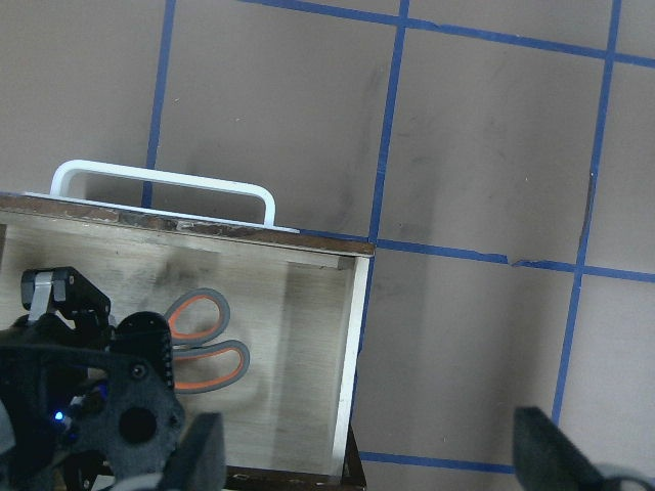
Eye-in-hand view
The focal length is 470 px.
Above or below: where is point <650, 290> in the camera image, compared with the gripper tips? above
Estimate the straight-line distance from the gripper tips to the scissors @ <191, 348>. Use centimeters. 27.0 cm
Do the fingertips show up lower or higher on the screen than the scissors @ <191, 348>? lower
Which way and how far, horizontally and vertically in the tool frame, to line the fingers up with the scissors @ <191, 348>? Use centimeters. 12.8 cm left and 4.9 cm down
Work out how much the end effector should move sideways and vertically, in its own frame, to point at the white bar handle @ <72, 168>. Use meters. 0.207 m left and 0.098 m up
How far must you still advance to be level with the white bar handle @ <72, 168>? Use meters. 0.207 m
